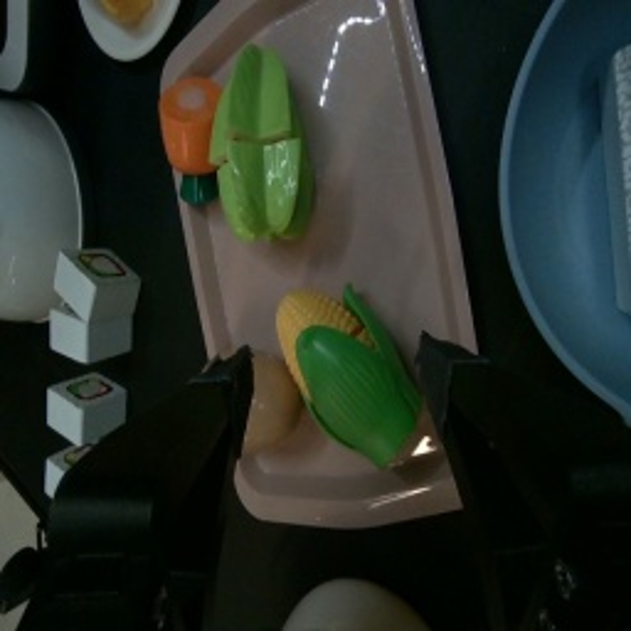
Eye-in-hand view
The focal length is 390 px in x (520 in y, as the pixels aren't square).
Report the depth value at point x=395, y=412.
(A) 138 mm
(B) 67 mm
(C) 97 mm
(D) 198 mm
(D)
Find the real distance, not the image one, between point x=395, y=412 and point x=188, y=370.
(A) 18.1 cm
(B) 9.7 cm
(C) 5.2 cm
(A)
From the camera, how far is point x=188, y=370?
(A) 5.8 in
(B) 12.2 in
(B)
